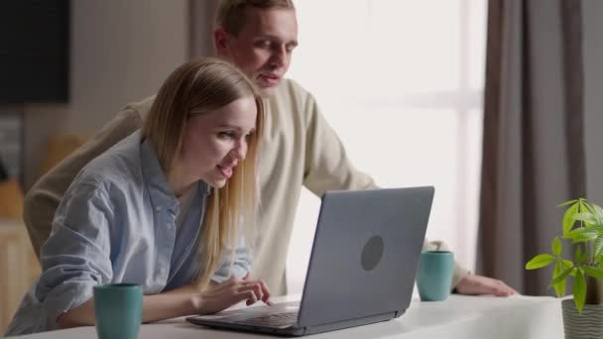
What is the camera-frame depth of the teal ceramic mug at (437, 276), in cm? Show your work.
Edges: (435, 250), (435, 301)
True span parallel to the image plane ≈ 10.7 cm
Span in the image = 301 - 250 = 51 px
Focal length ≈ 1900 px
Distance from the camera = focal length * true span / span in the image = 1900 * 10.7 / 51 = 398.6 cm
